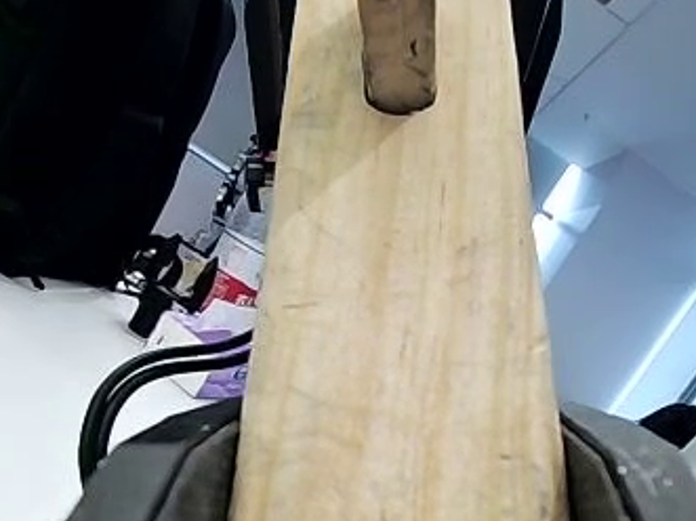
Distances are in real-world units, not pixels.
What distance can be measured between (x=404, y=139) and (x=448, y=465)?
55 mm

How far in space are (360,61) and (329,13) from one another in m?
0.014

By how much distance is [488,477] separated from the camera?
0.072 metres

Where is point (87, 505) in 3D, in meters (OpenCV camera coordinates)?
(-0.026, 0.025, 0.064)

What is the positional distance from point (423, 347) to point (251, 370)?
23mm

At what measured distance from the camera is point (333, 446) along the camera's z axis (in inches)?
3.02

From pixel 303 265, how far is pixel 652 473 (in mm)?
54

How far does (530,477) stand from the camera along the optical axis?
0.072 meters

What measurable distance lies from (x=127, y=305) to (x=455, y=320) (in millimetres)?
927

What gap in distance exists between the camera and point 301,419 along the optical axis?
7.9cm

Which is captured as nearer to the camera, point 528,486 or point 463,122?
point 528,486

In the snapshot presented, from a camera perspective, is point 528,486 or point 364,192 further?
point 364,192

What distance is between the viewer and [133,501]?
0.209ft

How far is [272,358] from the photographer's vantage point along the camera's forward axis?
0.281 feet

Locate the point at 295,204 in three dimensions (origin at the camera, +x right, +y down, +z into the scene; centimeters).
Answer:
(-0.8, -0.8, 10.1)

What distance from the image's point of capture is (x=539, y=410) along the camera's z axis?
0.077 metres

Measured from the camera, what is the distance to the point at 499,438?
75mm

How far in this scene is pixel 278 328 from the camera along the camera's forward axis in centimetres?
8.8

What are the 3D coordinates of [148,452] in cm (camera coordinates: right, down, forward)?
(-2.3, 2.2, 7.2)
